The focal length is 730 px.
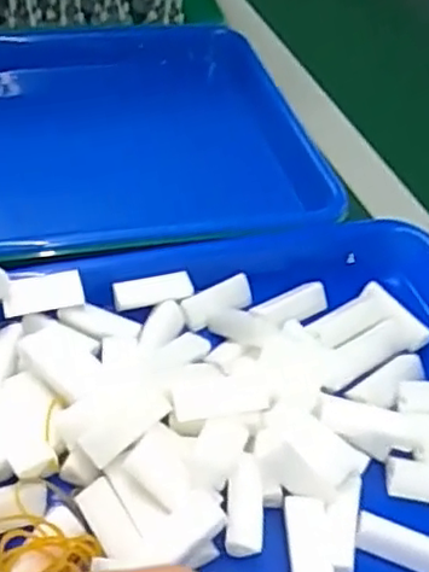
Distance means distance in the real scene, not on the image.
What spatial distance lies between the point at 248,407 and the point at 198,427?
0.027 metres

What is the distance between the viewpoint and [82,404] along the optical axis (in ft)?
1.147

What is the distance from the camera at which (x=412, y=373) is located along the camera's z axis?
0.426 meters

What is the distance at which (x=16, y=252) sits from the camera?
41.8 cm

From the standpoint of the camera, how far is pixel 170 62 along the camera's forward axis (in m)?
0.617

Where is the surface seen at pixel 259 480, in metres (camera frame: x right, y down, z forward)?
(0.020, 0.092, 0.356)

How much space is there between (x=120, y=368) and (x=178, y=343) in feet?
0.131

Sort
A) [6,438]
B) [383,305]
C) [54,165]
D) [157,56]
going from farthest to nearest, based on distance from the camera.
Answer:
[54,165], [157,56], [383,305], [6,438]

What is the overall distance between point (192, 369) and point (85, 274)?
3.48 inches

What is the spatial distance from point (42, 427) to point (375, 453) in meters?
0.169

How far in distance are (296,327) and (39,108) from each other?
1.077ft

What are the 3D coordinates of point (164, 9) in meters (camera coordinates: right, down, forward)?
(-0.044, -0.246, 0.639)

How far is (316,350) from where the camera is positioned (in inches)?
16.48

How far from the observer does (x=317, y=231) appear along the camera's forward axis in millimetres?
479

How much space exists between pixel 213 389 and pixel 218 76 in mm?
363

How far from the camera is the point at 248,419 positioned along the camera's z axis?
36.6cm

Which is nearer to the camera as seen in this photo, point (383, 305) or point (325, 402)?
point (325, 402)

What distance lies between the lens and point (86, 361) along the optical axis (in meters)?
0.381

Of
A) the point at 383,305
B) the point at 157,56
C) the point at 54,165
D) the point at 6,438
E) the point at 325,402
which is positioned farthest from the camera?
the point at 54,165

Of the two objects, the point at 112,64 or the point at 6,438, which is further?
the point at 112,64

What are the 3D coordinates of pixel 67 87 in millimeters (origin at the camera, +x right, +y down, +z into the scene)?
(-125, -170, 608)

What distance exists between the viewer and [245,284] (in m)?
0.446

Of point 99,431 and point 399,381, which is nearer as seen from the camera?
point 99,431
